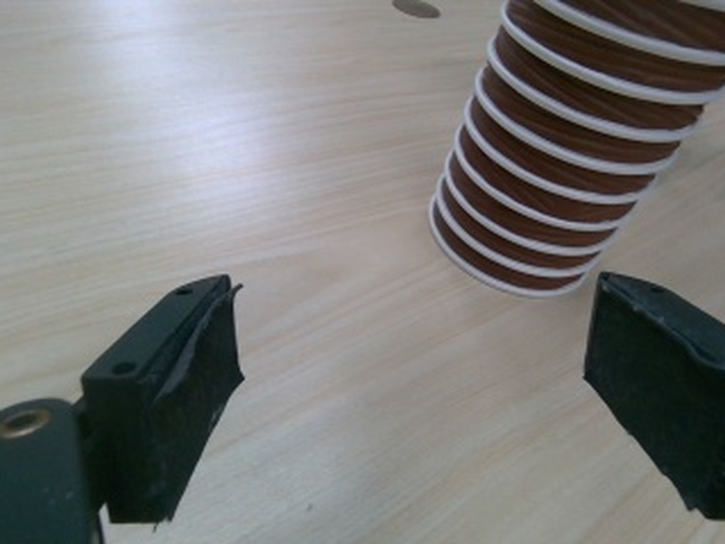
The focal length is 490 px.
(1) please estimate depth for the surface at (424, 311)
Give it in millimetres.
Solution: Around 215mm.
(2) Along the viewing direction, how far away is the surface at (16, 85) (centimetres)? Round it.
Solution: Around 27cm.
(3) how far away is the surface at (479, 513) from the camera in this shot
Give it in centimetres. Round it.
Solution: Around 16cm.
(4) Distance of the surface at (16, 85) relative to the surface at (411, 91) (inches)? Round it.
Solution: Around 10in.
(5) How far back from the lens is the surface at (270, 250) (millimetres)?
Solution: Around 222mm.
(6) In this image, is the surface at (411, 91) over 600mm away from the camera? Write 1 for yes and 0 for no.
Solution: 0
